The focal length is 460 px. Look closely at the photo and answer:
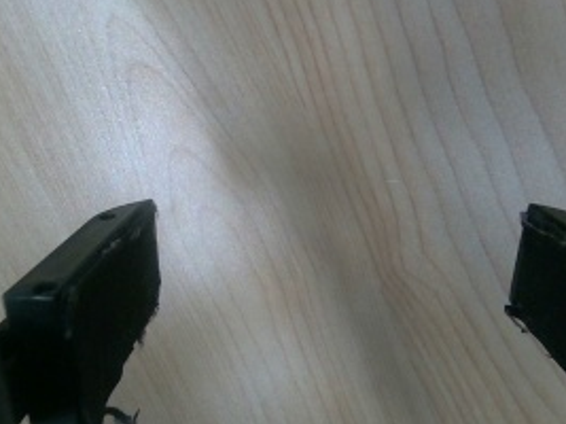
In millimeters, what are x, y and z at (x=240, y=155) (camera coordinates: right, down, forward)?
(-14, -19, 152)

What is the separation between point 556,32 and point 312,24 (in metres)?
0.08

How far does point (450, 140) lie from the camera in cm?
15.1

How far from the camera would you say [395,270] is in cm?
16.2

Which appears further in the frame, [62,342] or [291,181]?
[291,181]

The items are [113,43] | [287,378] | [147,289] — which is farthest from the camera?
[287,378]

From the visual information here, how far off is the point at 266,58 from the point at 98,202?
0.07 meters

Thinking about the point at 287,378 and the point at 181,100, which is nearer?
the point at 181,100

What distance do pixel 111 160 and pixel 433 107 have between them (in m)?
0.11

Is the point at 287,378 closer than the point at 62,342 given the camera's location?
No

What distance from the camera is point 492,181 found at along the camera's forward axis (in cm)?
15.4

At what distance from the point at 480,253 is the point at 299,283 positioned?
64mm

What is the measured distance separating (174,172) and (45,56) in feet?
0.18

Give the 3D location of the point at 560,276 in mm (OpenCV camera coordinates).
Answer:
(51, 12, 84)

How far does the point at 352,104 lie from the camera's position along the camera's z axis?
14.9cm

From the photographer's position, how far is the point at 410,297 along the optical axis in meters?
0.16

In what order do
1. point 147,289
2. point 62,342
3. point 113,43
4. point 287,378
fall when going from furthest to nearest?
point 287,378
point 113,43
point 147,289
point 62,342

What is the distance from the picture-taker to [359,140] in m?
0.15

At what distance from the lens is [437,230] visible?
0.520ft

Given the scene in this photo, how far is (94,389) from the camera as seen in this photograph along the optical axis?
7.1 cm

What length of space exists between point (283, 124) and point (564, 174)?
97 millimetres

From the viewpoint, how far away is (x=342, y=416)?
0.573ft

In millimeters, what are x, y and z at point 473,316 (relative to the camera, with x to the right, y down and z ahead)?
(69, 38, 166)
